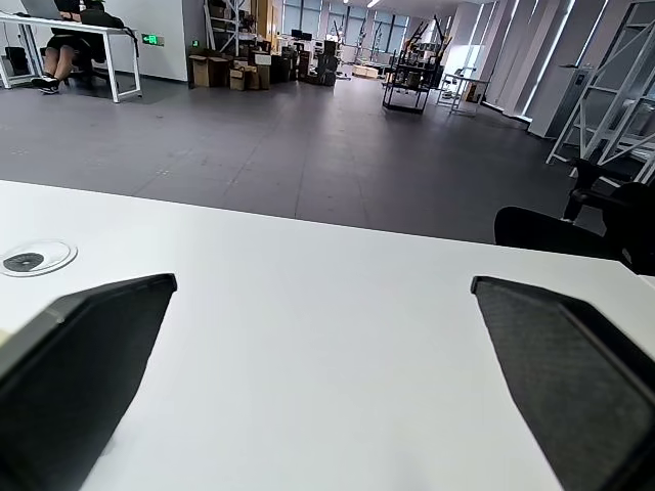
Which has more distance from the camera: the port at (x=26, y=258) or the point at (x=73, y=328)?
The port at (x=26, y=258).

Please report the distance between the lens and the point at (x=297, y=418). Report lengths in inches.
7.9 in.

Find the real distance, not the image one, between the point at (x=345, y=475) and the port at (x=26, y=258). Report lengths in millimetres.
322 mm.

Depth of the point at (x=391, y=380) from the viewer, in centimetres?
23.6 cm.

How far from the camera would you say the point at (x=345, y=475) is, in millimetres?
178 mm.

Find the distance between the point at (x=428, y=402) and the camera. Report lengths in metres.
0.225 m.

